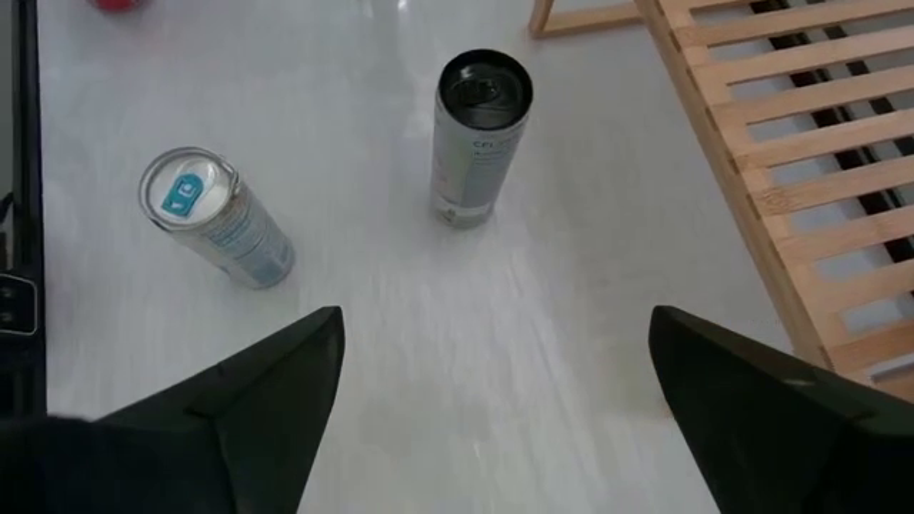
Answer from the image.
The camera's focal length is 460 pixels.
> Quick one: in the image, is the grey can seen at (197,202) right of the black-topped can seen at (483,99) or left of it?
left
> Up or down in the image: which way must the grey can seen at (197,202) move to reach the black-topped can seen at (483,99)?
up
